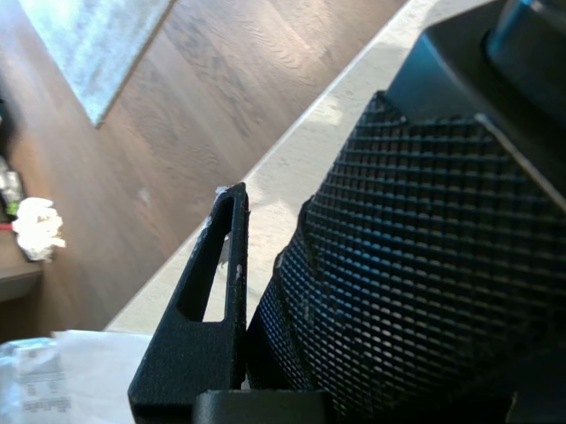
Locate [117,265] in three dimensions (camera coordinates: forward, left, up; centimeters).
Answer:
(193.5, 83.6, -26.8)

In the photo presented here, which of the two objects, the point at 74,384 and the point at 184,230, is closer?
the point at 74,384

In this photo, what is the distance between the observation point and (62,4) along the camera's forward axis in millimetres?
1959

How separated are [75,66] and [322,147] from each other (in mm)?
2052

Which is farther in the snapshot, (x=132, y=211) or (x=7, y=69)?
(x=7, y=69)

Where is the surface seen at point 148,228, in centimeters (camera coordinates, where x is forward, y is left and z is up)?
(180.2, 62.9, -7.4)

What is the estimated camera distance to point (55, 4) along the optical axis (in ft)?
6.526

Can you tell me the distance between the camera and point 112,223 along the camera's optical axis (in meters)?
1.926

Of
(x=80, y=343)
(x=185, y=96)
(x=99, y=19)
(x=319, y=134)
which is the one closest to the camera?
(x=319, y=134)

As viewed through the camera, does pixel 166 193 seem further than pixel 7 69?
No

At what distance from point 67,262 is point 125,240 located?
536 mm

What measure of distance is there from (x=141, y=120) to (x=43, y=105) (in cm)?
82.4

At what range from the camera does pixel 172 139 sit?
167.1 centimetres

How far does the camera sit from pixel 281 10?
135.1 centimetres

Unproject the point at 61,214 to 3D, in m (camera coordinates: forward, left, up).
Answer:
(2.139, 1.251, -0.014)

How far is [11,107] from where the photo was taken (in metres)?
2.308

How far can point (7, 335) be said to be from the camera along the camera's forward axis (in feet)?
8.173

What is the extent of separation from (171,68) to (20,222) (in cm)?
135.4

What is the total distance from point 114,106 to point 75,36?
0.469 metres

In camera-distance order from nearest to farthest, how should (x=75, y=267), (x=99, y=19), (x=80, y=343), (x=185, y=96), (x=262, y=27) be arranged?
(x=80, y=343)
(x=262, y=27)
(x=185, y=96)
(x=99, y=19)
(x=75, y=267)

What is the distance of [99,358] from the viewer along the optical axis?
0.568 metres

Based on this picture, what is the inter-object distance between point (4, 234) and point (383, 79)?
2.571 meters

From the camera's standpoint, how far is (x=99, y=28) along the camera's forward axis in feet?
6.003
